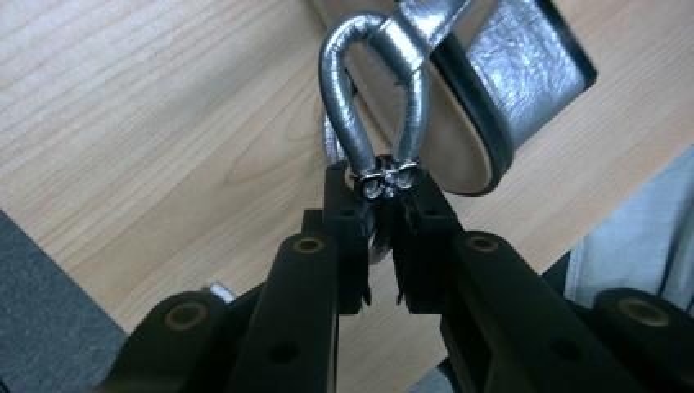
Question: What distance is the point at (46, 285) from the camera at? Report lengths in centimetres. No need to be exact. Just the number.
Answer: 73

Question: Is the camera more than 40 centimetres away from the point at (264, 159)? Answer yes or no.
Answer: No

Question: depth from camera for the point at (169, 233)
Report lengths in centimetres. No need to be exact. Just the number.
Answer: 15

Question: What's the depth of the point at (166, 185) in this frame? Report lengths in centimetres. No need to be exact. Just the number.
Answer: 14

